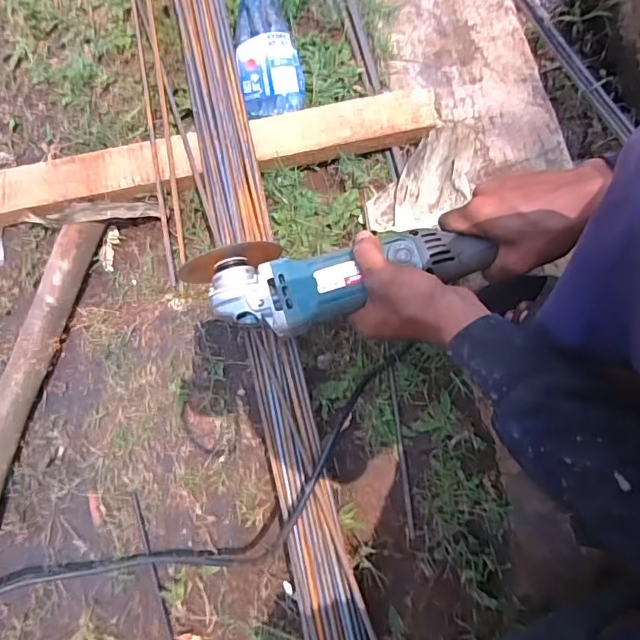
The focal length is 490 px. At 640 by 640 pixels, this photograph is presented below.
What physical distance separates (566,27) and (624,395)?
1236mm

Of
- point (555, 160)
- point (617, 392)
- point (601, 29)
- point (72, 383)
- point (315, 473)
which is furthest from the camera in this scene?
point (601, 29)

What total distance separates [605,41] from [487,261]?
1083 millimetres

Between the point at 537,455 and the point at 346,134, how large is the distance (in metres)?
0.37

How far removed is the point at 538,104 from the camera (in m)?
0.59

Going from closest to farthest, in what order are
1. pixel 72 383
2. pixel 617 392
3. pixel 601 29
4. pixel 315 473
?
1. pixel 617 392
2. pixel 315 473
3. pixel 72 383
4. pixel 601 29

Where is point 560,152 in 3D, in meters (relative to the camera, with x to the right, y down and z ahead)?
(0.283, -0.204, 0.576)

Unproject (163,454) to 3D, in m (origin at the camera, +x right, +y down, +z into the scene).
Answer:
(-0.163, 0.132, 0.513)

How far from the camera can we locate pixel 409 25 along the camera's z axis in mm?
608

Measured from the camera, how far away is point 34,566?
1.639ft

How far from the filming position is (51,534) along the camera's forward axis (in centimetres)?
49.9

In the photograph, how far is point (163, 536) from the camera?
1.662ft

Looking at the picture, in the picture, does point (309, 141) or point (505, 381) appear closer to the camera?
point (505, 381)

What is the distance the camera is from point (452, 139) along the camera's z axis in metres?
0.57

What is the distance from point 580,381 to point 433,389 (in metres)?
0.20

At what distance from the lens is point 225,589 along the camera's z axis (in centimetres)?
50.8

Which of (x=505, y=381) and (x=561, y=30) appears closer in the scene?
(x=505, y=381)

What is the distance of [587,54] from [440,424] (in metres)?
1.14

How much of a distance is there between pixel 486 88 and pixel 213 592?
0.64 meters

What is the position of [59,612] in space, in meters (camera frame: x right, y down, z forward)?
(-0.253, 0.274, 0.494)

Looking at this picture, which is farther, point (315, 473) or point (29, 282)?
point (29, 282)

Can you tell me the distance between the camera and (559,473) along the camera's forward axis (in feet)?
1.15

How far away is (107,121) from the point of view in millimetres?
553
